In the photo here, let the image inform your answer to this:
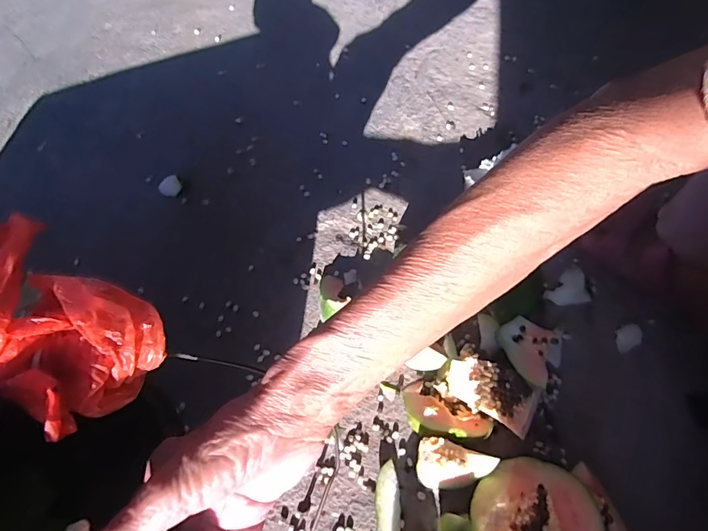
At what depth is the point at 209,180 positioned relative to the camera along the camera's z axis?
1.849 ft

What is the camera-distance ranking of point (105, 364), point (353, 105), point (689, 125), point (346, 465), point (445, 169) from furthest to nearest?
point (353, 105), point (445, 169), point (346, 465), point (105, 364), point (689, 125)

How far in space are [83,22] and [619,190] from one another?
813mm

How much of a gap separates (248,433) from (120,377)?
8.2 cm

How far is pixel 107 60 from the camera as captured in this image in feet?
2.173

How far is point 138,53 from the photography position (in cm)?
66.9

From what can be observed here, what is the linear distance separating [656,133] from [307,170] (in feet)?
1.439

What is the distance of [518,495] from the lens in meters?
0.382

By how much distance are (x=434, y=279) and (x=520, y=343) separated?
271mm

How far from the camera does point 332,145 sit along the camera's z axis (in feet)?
1.951

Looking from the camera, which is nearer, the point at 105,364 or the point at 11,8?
the point at 105,364

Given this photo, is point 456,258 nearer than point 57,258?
Yes

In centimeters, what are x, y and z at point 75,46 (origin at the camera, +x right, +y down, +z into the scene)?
(-42.9, -33.7, 66.9)

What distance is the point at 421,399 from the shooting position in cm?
44.0

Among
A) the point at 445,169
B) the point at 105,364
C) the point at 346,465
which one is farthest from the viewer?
the point at 445,169

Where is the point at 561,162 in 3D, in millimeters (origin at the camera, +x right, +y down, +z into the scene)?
(96, -47, 200)

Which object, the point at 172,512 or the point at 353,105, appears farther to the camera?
the point at 353,105

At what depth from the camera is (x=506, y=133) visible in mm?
593

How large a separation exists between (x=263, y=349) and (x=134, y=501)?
0.967 ft

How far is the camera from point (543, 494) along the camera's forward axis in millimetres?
380

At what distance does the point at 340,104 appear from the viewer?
0.634m

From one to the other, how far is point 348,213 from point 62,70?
1.622 ft

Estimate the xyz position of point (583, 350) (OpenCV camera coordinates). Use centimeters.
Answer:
(25.1, 9.3, 47.4)
